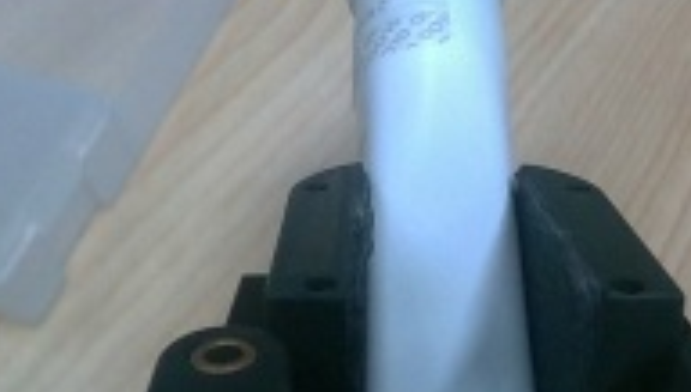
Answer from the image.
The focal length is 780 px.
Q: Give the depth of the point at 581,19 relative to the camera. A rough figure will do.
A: The range from the camera to the point at 581,19 is 19 cm.
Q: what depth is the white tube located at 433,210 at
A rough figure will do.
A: The camera depth at the white tube located at 433,210 is 10 cm.
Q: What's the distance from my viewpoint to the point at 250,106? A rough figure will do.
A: By my estimate, the point at 250,106 is 18 cm from the camera.
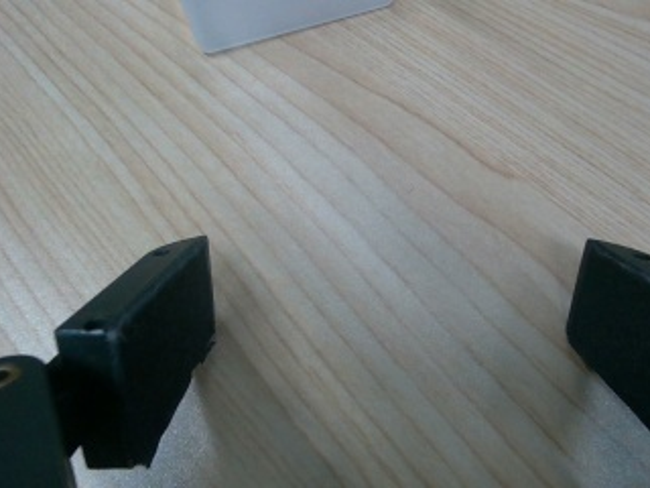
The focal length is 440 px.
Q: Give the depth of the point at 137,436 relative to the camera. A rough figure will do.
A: The range from the camera to the point at 137,436 is 6 cm.
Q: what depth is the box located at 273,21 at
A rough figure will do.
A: The camera depth at the box located at 273,21 is 15 cm.
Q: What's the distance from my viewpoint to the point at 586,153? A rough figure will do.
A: By my estimate, the point at 586,153 is 12 cm from the camera.
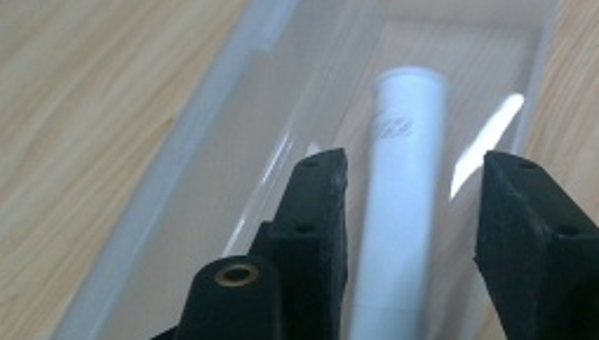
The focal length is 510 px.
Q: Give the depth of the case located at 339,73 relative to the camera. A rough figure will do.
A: The range from the camera to the case located at 339,73 is 20 cm.
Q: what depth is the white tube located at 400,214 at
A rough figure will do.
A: The camera depth at the white tube located at 400,214 is 14 cm.
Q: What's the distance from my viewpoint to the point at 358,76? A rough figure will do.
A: By my estimate, the point at 358,76 is 20 cm from the camera.
